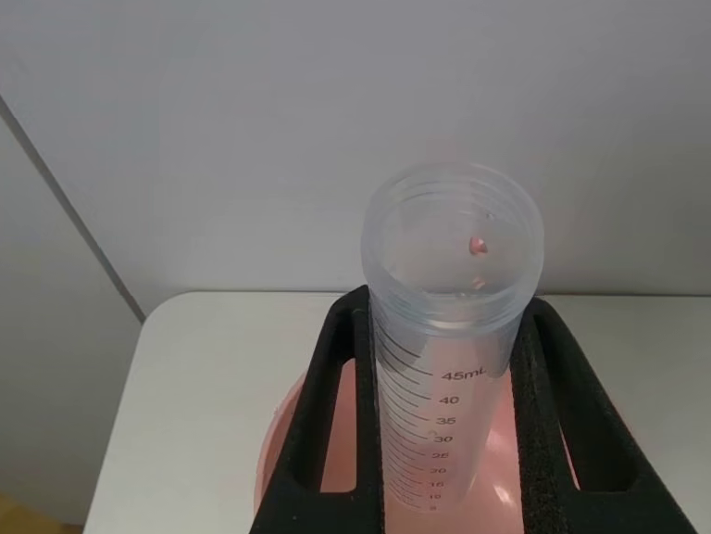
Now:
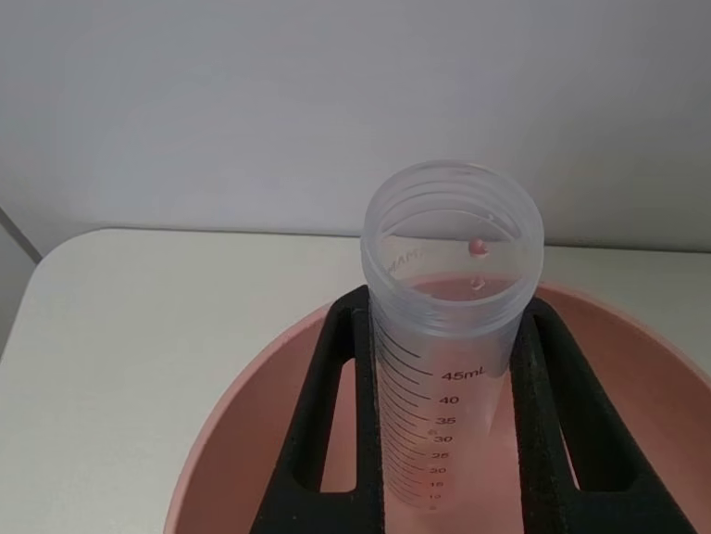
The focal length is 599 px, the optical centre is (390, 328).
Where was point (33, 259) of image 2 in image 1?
[139, 319]
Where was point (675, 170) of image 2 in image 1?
[594, 239]
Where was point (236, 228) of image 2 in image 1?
[285, 289]
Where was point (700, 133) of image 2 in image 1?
[605, 215]
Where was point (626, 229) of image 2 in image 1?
[570, 280]
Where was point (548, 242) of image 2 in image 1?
hidden
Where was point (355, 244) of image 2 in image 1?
hidden
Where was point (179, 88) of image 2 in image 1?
[251, 201]
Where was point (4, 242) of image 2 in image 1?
[117, 304]
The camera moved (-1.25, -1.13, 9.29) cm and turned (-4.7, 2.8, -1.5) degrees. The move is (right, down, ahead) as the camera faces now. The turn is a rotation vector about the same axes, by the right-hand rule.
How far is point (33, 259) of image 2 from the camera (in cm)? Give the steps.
Match in image 1: (139, 319)
Lens distortion: small
With the camera's turn undone = (139, 319) rotated by (4.7, -2.8, 1.5) degrees = (103, 262)
Disparity in x = 103 - 33 = 70 px
Pixels from centre = 103 - 390 = -287 px
Depth = (focal length * move right - pixels from centre * move ahead) / disparity = (599 * (-1.25) - (-287) * 9.29) / 70 = (-748.75 - (-2666.23)) / 70 = 1917.48 / 70 = 27.4 cm
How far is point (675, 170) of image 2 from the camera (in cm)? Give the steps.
Match in image 1: (594, 239)
Lens distortion: small
With the camera's turn undone = (594, 239) rotated by (4.7, -2.8, 1.5) degrees = (568, 195)
Disparity in x = 568 - 675 = -107 px
Pixels from centre = 568 - 390 = 178 px
Depth = (focal length * move right - pixels from centre * move ahead) / disparity = (599 * (-1.25) - 178 * 9.29) / (-107) = (-748.75 - 1653.62) / (-107) = -2402.37 / (-107) = 22.5 cm
